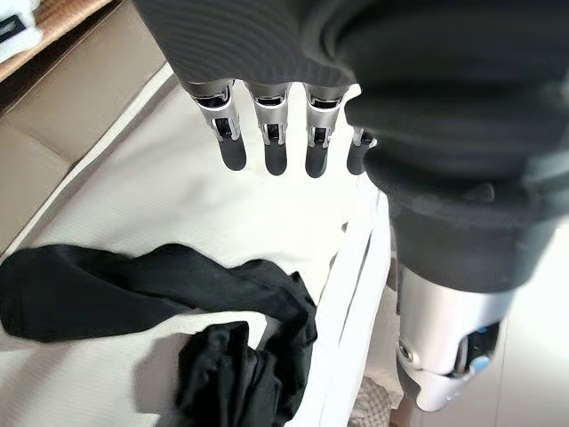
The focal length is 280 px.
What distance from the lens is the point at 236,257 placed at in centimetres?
36.6

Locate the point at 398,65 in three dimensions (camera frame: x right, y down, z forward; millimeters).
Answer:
(17, -28, 47)

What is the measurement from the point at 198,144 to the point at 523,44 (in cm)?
37.9

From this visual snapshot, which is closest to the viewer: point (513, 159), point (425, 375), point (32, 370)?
point (513, 159)

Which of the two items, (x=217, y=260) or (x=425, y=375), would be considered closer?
(x=425, y=375)

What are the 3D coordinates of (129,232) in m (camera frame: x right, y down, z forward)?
(-0.195, 0.004, 0.323)

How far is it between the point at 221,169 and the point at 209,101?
25.8 centimetres

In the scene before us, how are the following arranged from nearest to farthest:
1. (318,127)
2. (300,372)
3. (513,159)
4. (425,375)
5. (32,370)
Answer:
(513,159) → (425,375) → (318,127) → (32,370) → (300,372)

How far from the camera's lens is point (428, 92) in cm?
4.6

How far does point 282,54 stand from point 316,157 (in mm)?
107

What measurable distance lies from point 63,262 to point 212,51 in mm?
303

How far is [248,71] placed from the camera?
77mm

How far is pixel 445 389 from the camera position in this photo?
0.08m

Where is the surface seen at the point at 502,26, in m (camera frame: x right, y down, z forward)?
(0.027, -0.027, 0.037)

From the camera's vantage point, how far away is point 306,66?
0.232ft

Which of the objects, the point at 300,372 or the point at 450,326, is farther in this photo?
the point at 300,372

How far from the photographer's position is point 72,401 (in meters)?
0.27

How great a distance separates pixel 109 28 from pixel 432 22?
486 millimetres

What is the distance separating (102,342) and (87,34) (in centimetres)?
38.4

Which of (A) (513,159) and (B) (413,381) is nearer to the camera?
(A) (513,159)

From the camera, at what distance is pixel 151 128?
1.229 feet

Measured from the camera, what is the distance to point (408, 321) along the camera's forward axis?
0.07 metres

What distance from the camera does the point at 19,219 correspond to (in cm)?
31.4
